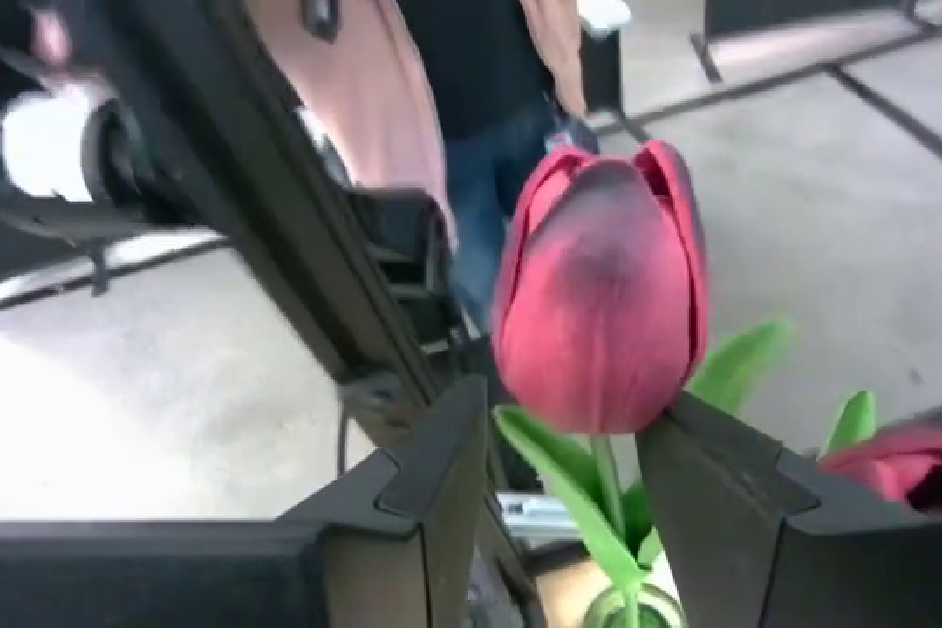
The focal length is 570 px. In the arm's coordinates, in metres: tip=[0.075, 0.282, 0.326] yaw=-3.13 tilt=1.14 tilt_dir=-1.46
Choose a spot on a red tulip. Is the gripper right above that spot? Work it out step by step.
Red tulip: pixel (602, 288)
Going straight down, the gripper lands at: (575, 407)
Offset right in the picture ~ 0.009 m
Offset up in the picture ~ -0.004 m
Picture right, in the arm's axes = (cos(yaw), sin(yaw)) = (cos(-3.13), sin(-3.13)) = (-1.000, -0.012)
Picture up, in the arm's axes = (-sin(yaw), cos(yaw)) = (0.012, -1.000)
Move = offset right * picture right + offset up * picture up = 0.009 * (-1.000, -0.012) + (-0.004) * (0.012, -1.000) = (-0.009, 0.004) m
Target = tip + move = (0.075, 0.282) + (-0.009, 0.004) = (0.066, 0.286) m
Length of the move = sqrt((-0.009)**2 + 0.004**2) = 0.010 m
Lined up (within 0.02 m)? 0.010 < 0.02, so yes
